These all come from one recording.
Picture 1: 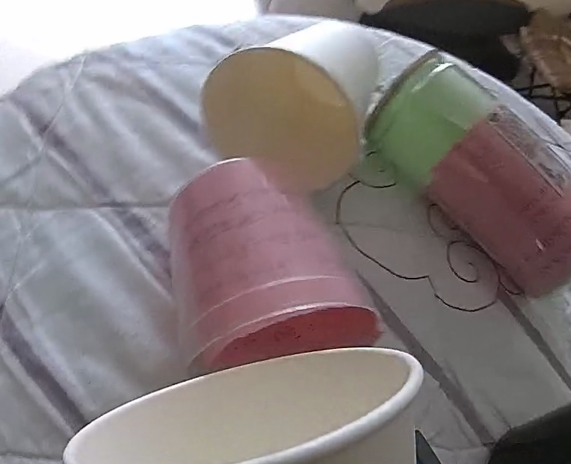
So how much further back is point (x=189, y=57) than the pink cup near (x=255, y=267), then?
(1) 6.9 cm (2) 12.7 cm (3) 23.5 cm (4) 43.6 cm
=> 2
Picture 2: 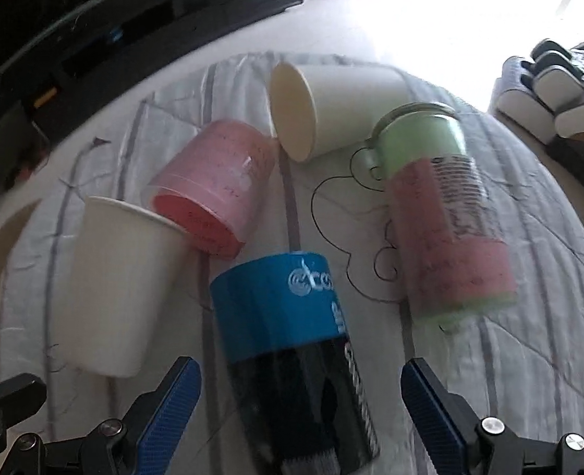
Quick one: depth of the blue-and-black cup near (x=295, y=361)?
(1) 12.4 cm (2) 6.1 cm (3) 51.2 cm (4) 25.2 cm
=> 1
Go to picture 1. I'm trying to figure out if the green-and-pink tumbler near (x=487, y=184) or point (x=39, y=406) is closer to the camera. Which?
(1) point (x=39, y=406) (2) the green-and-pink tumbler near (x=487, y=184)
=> 1
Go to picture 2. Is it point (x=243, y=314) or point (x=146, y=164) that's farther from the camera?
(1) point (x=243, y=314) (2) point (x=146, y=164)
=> 2
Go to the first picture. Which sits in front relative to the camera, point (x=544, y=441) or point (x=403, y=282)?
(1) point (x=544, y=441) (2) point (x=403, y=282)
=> 1
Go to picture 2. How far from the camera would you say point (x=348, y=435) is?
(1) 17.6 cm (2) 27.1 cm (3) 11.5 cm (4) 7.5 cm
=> 3
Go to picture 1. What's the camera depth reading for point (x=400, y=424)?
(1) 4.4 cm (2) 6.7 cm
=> 2
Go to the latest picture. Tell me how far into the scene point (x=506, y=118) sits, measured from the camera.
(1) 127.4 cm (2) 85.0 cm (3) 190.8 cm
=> 1
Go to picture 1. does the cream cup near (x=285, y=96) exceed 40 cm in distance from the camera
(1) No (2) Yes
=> 1
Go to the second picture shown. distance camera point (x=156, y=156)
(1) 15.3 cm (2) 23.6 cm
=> 2
